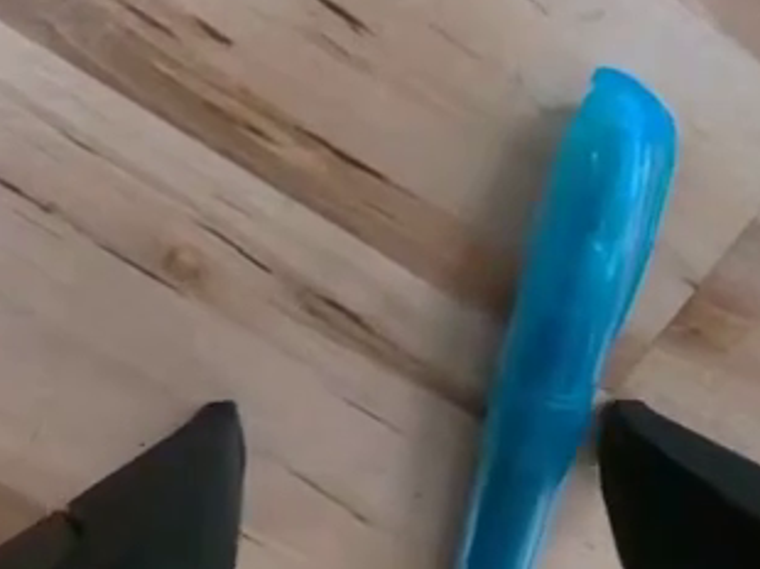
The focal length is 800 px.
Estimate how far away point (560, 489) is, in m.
0.09
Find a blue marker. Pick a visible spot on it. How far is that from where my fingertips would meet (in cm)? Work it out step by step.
Where the fingertips would meet: pixel (433, 432), depth: about 10.9 cm
Blue marker: pixel (599, 214), depth: about 7.3 cm
Forward = object depth - fingertip depth = 7.3 - 10.9 = -3.6 cm
Right of the fingertips: about 1.2 cm
Down from the fingertips: about -2.6 cm
Distance = sqrt(forward^2 + right^2 + down^2) = sqrt((-3.6)^2 + 1.2^2 + (-2.6)^2) = 4.6 cm
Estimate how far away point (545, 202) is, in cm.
7.6
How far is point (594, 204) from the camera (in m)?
0.07
